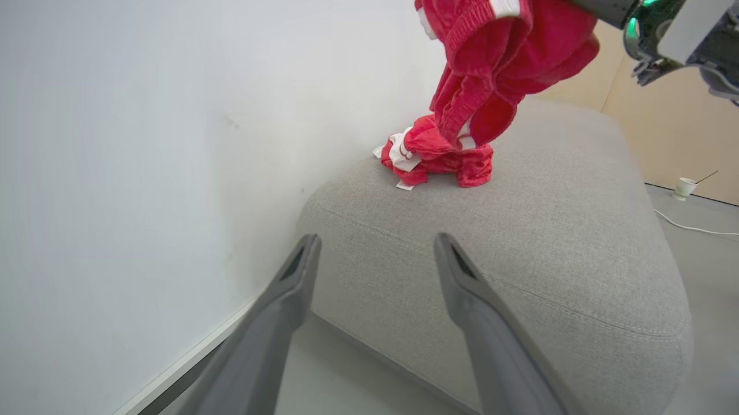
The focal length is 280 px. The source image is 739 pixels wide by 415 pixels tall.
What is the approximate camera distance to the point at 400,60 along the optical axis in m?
0.785

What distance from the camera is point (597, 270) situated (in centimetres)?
31.9

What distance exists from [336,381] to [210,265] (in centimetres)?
31.9

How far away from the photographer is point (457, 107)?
26.9cm

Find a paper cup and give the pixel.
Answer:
[685,188]

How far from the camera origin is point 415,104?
949mm

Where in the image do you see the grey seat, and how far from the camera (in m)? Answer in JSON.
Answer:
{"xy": [549, 247], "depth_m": 0.344}

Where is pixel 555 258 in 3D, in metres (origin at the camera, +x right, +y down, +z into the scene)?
(0.223, 0.045, 0.333)

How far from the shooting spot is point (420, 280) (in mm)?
367

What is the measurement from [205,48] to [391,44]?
50.3 cm

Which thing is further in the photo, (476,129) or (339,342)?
(339,342)

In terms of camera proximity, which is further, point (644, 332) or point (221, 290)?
point (221, 290)

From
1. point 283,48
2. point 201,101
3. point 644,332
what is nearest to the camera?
point 644,332

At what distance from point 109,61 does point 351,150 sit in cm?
50.0

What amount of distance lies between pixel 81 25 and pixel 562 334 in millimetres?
596

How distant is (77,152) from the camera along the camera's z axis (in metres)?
0.292

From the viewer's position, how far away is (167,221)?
1.317ft

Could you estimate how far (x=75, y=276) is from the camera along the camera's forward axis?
324 mm

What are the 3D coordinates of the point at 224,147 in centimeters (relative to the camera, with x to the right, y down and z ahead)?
(-22.8, -11.6, 44.0)
